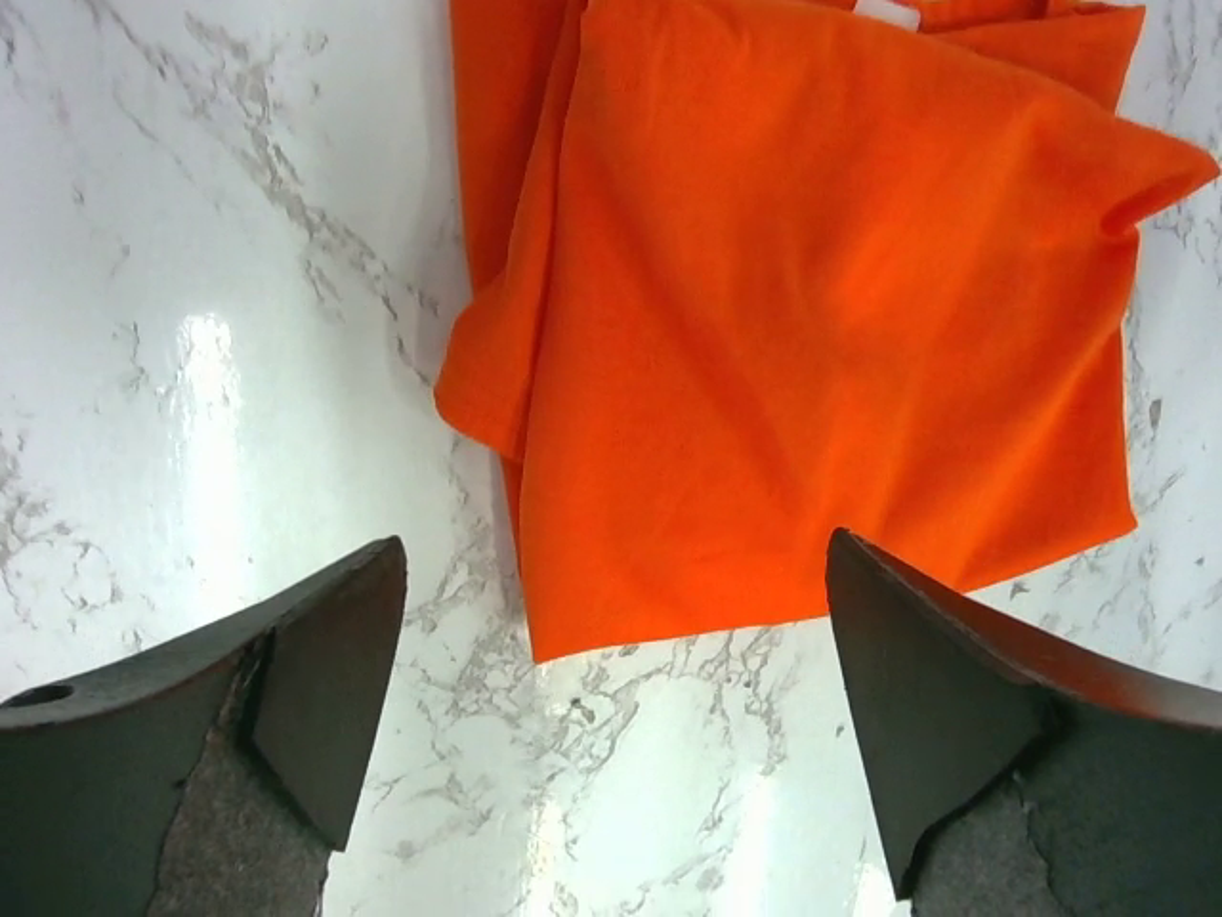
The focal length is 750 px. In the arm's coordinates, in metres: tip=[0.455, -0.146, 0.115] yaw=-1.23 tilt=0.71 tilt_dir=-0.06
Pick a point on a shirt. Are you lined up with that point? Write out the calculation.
Shirt: pixel (821, 325)
Where the gripper would land if it went straight down: (536, 470)
Error right in the picture ≈ 0.083 m
Error up in the picture ≈ 0.040 m
Picture right, in the arm's axes = (cos(yaw), sin(yaw)) = (cos(-1.23), sin(-1.23)) = (0.334, -0.942)
Picture up, in the arm's axes = (-sin(yaw), cos(yaw)) = (0.942, 0.334)
Move = error right * picture right + error up * picture up = 0.083 * (0.334, -0.942) + 0.040 * (0.942, 0.334) = (0.065, -0.065) m
Goal = tip + move = (0.455, -0.146) + (0.065, -0.065) = (0.520, -0.211) m
Distance to move = sqrt(0.065^2 + (-0.065)^2) = 0.092 m
Lined up (within 0.02 m)? 0.092 >= 0.02, so no
